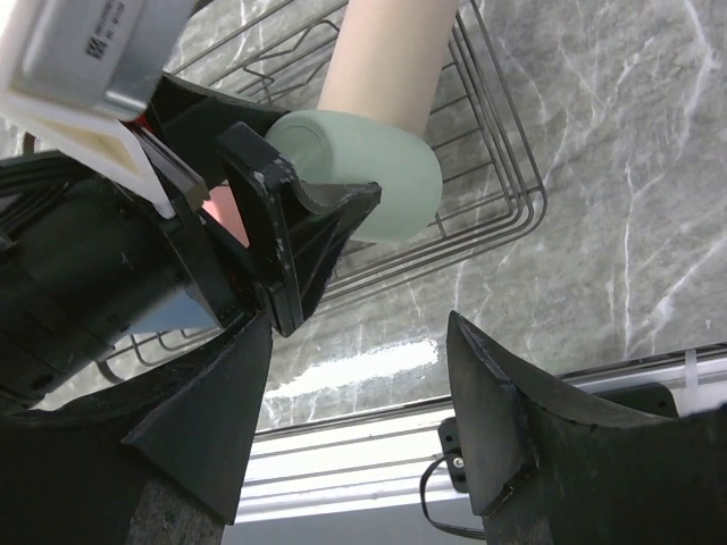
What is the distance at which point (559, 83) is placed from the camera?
14.68 inches

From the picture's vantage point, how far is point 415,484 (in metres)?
0.441

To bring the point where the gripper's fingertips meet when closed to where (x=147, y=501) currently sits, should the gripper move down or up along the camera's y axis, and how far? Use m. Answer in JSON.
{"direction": "down", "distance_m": 0.018}

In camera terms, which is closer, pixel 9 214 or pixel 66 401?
pixel 9 214

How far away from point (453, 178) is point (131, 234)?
12.48 inches

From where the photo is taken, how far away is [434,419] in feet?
1.414

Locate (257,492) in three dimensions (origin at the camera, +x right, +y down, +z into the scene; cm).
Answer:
(-12.9, 25.0, 49.9)

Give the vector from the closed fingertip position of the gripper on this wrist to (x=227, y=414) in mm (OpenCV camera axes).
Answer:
(-29, 16, -43)

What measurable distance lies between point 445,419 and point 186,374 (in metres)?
0.369

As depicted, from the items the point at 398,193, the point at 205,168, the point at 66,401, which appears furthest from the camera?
the point at 66,401

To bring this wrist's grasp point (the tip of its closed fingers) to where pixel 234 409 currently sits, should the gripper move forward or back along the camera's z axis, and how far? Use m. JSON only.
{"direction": "back", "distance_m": 0.037}

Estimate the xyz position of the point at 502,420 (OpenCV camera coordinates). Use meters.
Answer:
(0.024, 0.027, 0.081)

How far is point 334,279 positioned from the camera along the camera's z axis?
1.469 ft

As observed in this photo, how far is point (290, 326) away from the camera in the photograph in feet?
0.596

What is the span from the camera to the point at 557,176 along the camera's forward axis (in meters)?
0.380

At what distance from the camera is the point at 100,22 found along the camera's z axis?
0.076 metres

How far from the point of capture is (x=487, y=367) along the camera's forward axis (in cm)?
9.7

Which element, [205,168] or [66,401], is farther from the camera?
[66,401]

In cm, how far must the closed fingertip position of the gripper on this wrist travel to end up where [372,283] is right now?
28.8

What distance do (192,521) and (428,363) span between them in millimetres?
354

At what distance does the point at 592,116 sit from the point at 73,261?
1.255ft

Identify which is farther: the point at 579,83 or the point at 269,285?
the point at 579,83

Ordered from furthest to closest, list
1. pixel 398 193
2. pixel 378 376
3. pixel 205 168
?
pixel 378 376, pixel 398 193, pixel 205 168

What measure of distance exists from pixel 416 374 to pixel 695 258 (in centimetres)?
25.6

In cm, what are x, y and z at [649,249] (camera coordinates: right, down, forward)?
(22.8, -1.8, 36.4)

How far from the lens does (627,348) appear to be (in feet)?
1.233

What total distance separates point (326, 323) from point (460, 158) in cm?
20.7
